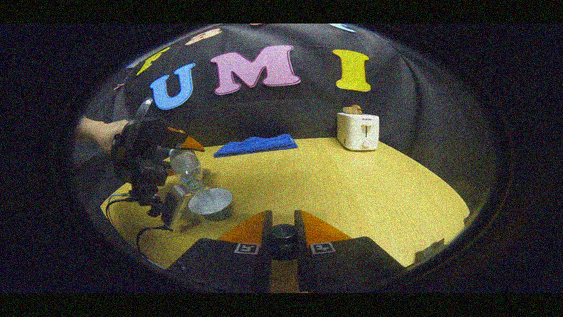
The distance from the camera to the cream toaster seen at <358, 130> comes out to 44.6cm.
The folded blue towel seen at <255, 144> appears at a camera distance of 61.2cm.
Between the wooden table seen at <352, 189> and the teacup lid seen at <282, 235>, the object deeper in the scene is the wooden table.
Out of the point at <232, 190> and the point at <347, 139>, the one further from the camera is the point at <347, 139>.
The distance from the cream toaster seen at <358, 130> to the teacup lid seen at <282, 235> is 48.5cm.
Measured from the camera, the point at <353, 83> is 50.3cm away.
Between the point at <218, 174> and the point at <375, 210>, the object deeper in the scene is the point at <218, 174>.
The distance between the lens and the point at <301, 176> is 36.5cm.
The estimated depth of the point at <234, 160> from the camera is 52.7cm.
